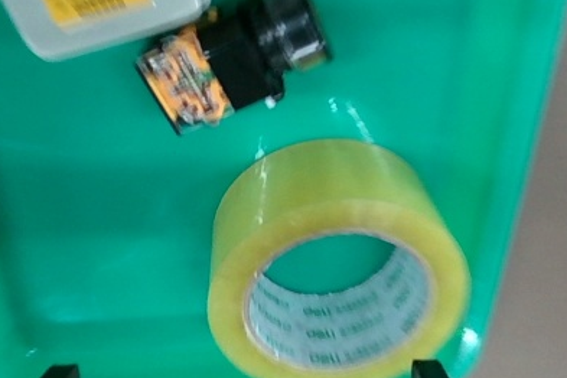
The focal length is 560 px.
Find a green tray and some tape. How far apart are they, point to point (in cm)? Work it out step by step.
Green tray: pixel (44, 209), depth ≈ 25.5 cm
Tape: pixel (297, 336), depth ≈ 26.7 cm
Difference across the image ≈ 13.2 cm
Depth difference = 26.7 - 25.5 = 1.2 cm
Distance = √(difference across the image² + depth difference²) = √(13.2² + 1.2²) = 13.3 cm
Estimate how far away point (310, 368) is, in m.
0.255
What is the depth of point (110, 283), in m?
0.280
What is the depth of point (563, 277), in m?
0.309
